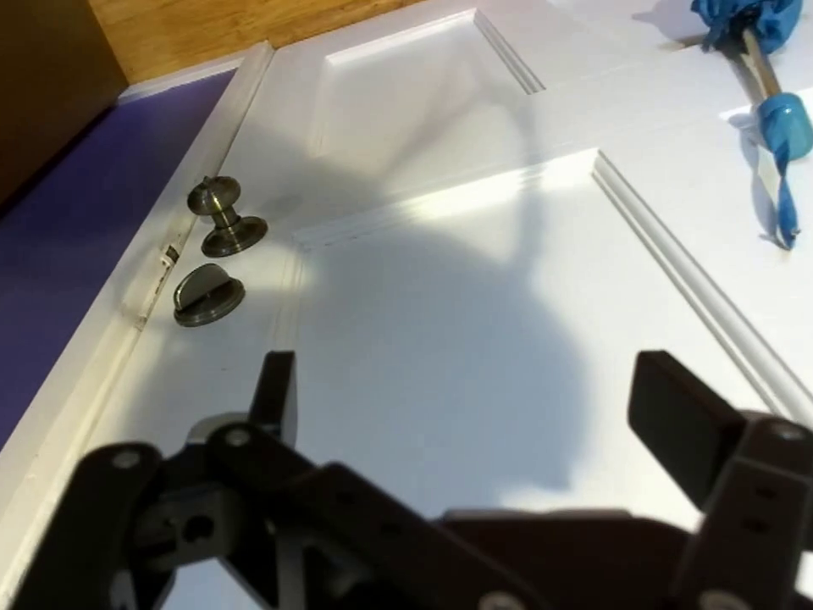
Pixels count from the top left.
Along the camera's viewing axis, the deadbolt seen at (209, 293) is 21 in out.
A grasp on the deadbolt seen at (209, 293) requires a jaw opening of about 2 in.
